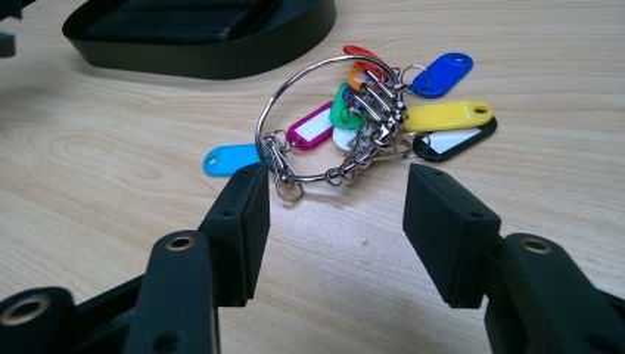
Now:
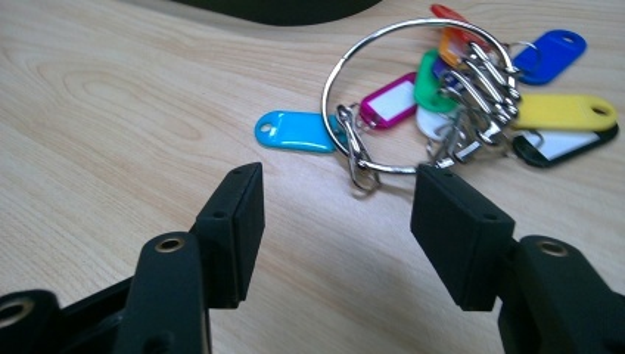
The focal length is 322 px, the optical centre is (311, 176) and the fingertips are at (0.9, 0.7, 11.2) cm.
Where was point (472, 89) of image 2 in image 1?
[366, 105]
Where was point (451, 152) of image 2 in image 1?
[356, 158]
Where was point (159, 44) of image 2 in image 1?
[130, 107]
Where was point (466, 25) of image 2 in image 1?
[366, 58]
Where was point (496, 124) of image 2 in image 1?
[386, 130]
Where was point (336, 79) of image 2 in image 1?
[269, 114]
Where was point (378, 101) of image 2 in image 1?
[302, 127]
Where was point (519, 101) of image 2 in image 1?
[406, 109]
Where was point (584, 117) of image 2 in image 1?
[468, 117]
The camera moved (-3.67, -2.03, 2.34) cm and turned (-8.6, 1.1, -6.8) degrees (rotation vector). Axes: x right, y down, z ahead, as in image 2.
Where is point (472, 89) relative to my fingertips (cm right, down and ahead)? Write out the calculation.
Match in image 1: (366, 105)
Lens distortion: small
With the camera's turn undone = (366, 105) rotated by (8.6, -1.1, 6.8) degrees = (373, 60)
Shift in x = 373 − 472 = -99 px
Pixels from centre = 373 − 311 = 62 px
Depth = (focal length × move right − pixels from centre × move ahead) / shift = (322 × (-3.67) − 62 × 2.34) / (-99) = (-1181.74 − 145.08) / (-99) = -1326.82 / (-99) = 13.4 cm
Right of the camera = (x − centre x) × depth / focal length = (472 − 311) × 13.4 / 322 = 6.7 cm
Down from the camera = (y − centre y) × depth / focal length = (89 − 176) × 13.4 / 322 = -3.6 cm
From the fingertips = (right, down, depth) − fingertips = (6.7, -3.6, 13.4) − (0.9, 0.7, 11.2) = (5.8, -4.3, 2.2) cm
Between the fingers? no
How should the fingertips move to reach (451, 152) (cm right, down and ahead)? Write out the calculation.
Match in image 1: (356, 158)
Lens distortion: small
With the camera's turn undone = (356, 158) rotated by (8.6, -1.1, 6.8) degrees = (355, 114)
Shift in x = 355 − 451 = -96 px
Pixels from centre = 355 − 311 = 44 px
Depth = (focal length × move right − pixels from centre × move ahead) / shift = (322 × (-3.67) − 44 × 2.34) / (-96) = (-1181.74 − 102.96) / (-96) = -1284.7 / (-96) = 13.4 cm
Right of the camera = (x − centre x) × depth / focal length = (451 − 311) × 13.4 / 322 = 5.8 cm
Down from the camera = (y − centre y) × depth / focal length = (152 − 176) × 13.4 / 322 = -1.0 cm
From the fingertips = (right, down, depth) − fingertips = (5.8, -1.0, 13.4) − (0.9, 0.7, 11.2) = (4.9, -1.7, 2.2) cm
Between the fingers? no
